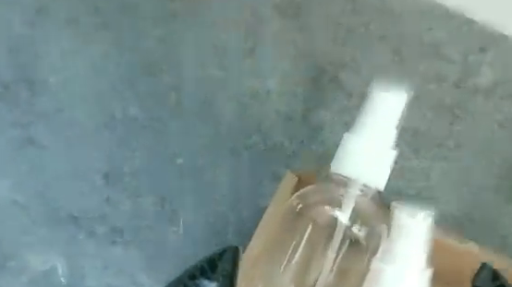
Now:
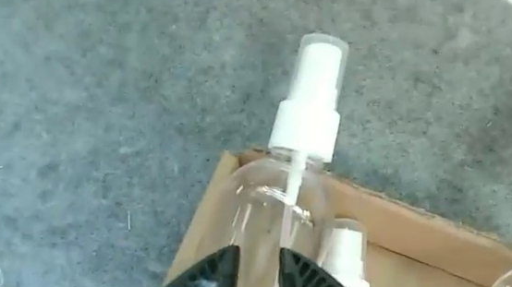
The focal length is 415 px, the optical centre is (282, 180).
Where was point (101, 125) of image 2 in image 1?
[159, 139]
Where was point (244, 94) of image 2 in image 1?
[287, 118]
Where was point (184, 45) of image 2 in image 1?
[234, 71]
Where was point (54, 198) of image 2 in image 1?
[116, 203]
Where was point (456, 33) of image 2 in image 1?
[479, 71]
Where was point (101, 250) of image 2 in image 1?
[156, 252]
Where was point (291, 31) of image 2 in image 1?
[330, 63]
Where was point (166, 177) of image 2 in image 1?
[216, 189]
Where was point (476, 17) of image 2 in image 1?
[498, 57]
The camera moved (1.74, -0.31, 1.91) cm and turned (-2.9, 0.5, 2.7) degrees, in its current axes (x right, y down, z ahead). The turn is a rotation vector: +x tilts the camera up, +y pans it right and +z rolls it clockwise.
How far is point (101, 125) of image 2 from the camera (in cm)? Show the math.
In image 1: (159, 139)
Lens distortion: small
With the camera's turn undone = (159, 139) rotated by (2.9, -0.5, -2.7) degrees = (152, 124)
Shift in x = 152 - 101 = 51 px
Pixels from centre = 152 - 282 = -130 px
Depth = (focal length * move right - pixels from centre * move ahead) / shift = (415 * 1.74 - (-130) * 1.91) / 51 = (722.1 - (-248.3)) / 51 = 970.4 / 51 = 19.0 cm
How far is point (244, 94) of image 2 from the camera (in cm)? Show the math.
In image 1: (287, 118)
Lens distortion: small
With the camera's turn undone = (287, 118) rotated by (2.9, -0.5, -2.7) degrees = (280, 96)
Shift in x = 280 - 244 = 36 px
Pixels from centre = 280 - 282 = -2 px
Depth = (focal length * move right - pixels from centre * move ahead) / shift = (415 * 1.74 - (-2) * 1.91) / 36 = (722.1 - (-3.82)) / 36 = 725.92 / 36 = 20.2 cm
